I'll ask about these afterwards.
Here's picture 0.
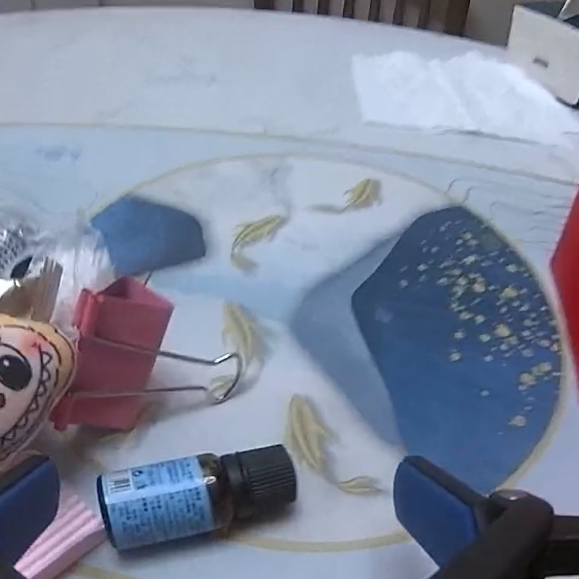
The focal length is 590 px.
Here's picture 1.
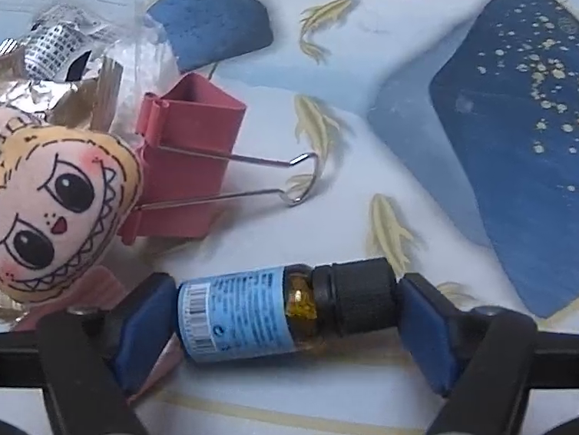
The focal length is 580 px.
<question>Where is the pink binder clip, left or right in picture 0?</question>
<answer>left</answer>
